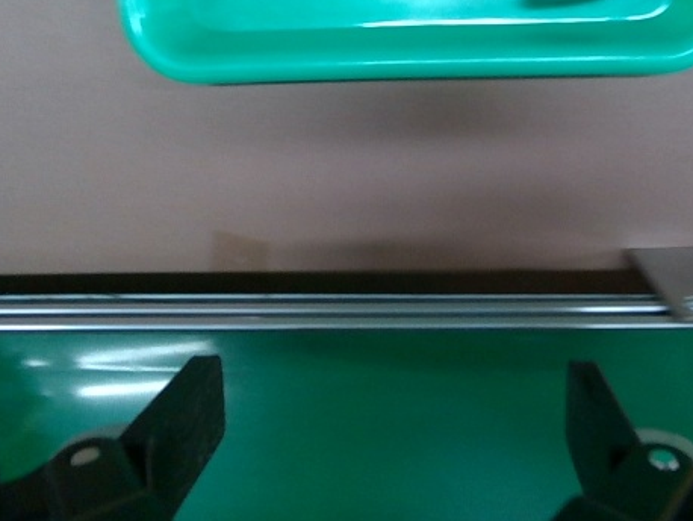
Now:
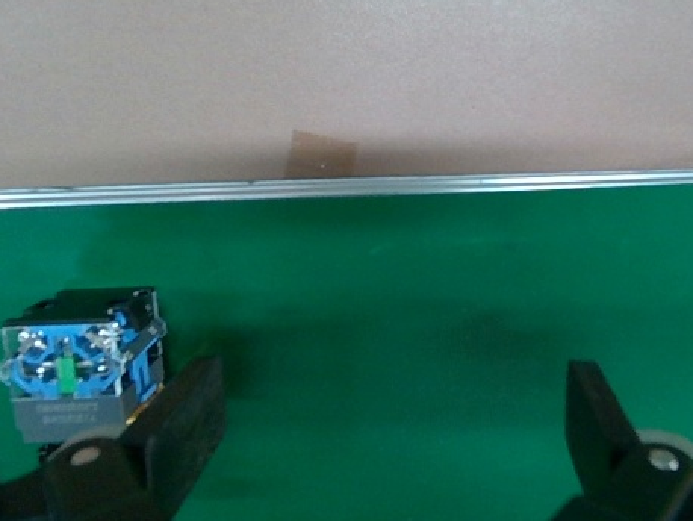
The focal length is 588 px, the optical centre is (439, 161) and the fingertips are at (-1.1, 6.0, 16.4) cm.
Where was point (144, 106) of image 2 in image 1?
[76, 210]
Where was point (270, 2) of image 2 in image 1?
[180, 120]
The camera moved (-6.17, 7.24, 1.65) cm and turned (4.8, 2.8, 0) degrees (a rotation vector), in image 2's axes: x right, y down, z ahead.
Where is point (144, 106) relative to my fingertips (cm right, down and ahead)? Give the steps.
In image 1: (76, 210)
Lens distortion: small
With the camera's turn undone = (76, 210) rotated by (-4.8, -2.8, 0) degrees = (31, 263)
Parallax in y = 263 - 106 = 157 px
Pixels from centre = 263 - 161 = 102 px
Depth = (focal length * move down - pixels from centre * move ahead) / parallax = (588 * 7.24 - 102 * 1.65) / 157 = (4257.12 - 168.3) / 157 = 4088.82 / 157 = 26.0 cm
Right of the camera = (x - centre x) * depth / focal length = (144 - 439) * 26.0 / 588 = -13.0 cm
Down from the camera = (y - centre y) * depth / focal length = (106 - 161) * 26.0 / 588 = -2.4 cm
From the fingertips = (right, down, depth) - fingertips = (-13.0, -2.4, 26.0) - (-1.1, 6.0, 16.4) = (-11.9, -8.4, 9.6) cm
Between the fingers? no
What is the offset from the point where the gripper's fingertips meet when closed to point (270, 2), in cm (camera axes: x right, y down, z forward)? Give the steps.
In image 1: (180, 120)
Lens distortion: small
With the camera's turn undone = (180, 120) rotated by (-4.8, -2.8, 0) degrees = (146, 169)
Parallax in y = 169 - 2 = 167 px
Pixels from centre = 169 - 161 = 8 px
Depth = (focal length * move down - pixels from centre * move ahead) / parallax = (588 * 7.24 - 8 * 1.65) / 167 = (4257.12 - 13.2) / 167 = 4243.92 / 167 = 25.4 cm
Right of the camera = (x - centre x) * depth / focal length = (270 - 439) * 25.4 / 588 = -7.3 cm
Down from the camera = (y - centre y) * depth / focal length = (2 - 161) * 25.4 / 588 = -6.9 cm
From the fingertips = (right, down, depth) - fingertips = (-7.3, -6.9, 25.4) - (-1.1, 6.0, 16.4) = (-6.2, -12.9, 9.0) cm
Between the fingers? no
